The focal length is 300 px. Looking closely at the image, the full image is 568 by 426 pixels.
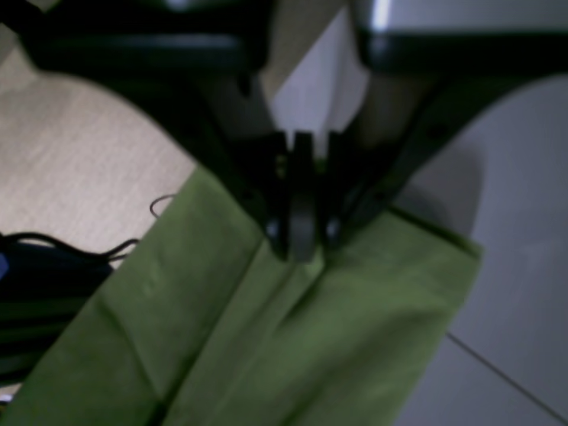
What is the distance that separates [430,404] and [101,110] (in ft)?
4.442

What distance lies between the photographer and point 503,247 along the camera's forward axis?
0.404 ft

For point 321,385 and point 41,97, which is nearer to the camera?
point 321,385

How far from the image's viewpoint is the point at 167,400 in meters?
0.151

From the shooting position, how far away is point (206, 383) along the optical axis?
14.0 cm

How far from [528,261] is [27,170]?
1.509m

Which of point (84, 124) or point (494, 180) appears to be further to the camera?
point (84, 124)

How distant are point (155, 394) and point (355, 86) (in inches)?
7.04

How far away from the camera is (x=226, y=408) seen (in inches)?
5.34

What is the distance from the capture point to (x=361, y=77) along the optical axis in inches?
6.27

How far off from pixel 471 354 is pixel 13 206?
58.82 inches

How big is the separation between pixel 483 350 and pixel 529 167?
7.9 centimetres

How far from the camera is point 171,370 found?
5.93 inches

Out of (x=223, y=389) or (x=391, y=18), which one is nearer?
(x=391, y=18)

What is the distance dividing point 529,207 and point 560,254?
2.1 cm

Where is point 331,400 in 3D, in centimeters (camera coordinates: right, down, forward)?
(1.9, 7.5, 12.5)

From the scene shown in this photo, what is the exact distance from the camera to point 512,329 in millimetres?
117

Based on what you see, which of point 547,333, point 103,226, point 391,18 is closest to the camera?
point 391,18

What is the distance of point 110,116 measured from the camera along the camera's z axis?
117.4cm

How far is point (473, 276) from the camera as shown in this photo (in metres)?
0.117

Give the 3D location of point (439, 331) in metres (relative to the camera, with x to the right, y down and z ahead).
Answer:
(0.062, 0.047, 0.119)

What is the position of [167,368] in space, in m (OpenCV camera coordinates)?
(-0.053, 0.072, 0.151)

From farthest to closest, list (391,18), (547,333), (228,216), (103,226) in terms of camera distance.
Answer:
(103,226), (228,216), (547,333), (391,18)
